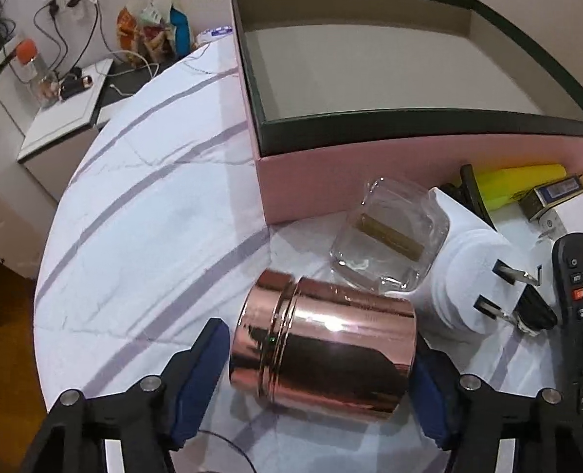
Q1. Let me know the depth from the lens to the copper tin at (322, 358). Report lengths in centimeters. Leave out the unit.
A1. 8.2

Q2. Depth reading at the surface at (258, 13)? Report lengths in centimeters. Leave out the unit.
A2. 23.0

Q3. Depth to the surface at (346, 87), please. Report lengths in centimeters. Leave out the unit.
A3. 18.9

